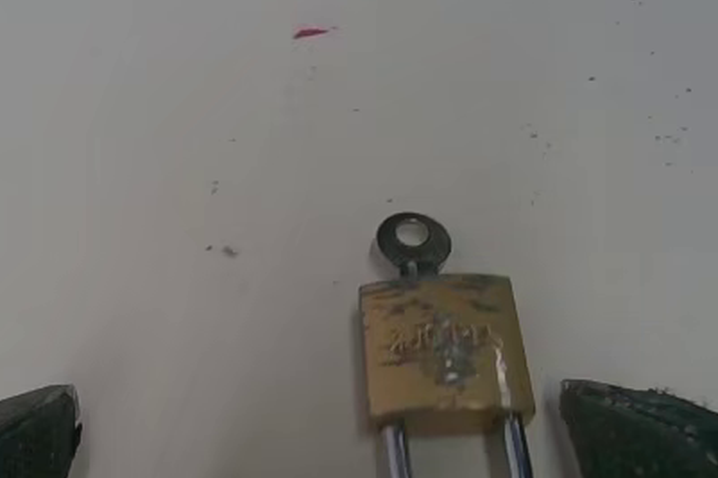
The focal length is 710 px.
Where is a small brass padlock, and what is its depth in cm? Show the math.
Location: (446, 366)
Endpoints: (368, 390), (528, 372)
Span in pixels = √((528 - 368)² + (390 - 372)²) = 161 px
Physical span ≈ 2.2 cm
Distance from the camera = focal length · physical span / span in pixels = 710 · 2.2 / 161 = 9.7 cm
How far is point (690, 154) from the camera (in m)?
0.124
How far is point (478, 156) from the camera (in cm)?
12.7
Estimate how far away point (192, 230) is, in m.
0.125
